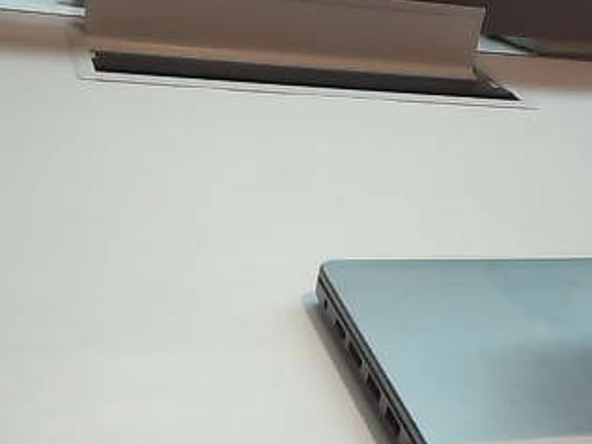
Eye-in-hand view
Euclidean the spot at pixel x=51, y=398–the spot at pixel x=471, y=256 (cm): 27
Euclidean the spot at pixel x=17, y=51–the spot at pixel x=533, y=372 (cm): 49
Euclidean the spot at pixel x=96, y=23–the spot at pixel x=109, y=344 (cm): 43
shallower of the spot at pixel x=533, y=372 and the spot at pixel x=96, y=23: spot at pixel x=533, y=372
